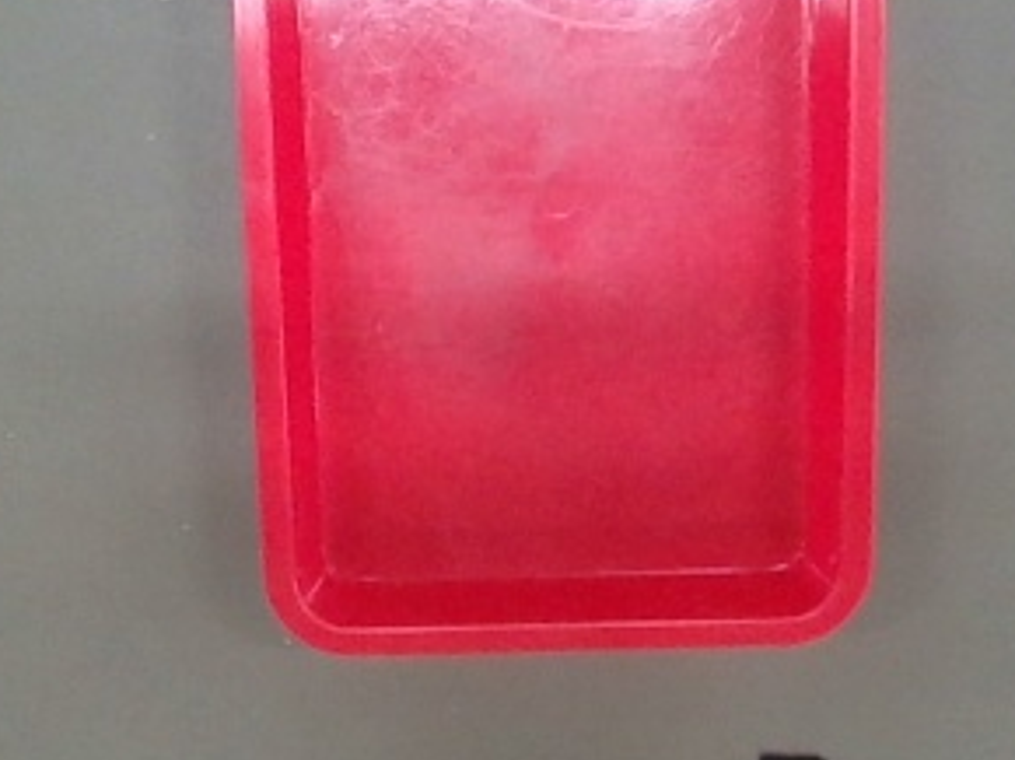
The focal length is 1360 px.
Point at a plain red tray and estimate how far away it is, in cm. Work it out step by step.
Position in the image: (565, 106)
Endpoints: (255, 263), (878, 250)
Size in pixels = √((878 − 255)² + (263 − 250)²) = 623 px
Real size ≈ 26.1 cm
Distance from the camera = focal length × real size ÷ size in pixels = 1360 × 26.1 ÷ 623 = 57.0 cm
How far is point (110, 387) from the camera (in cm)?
60.7
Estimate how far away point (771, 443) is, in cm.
60.6
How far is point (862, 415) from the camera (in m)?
0.581
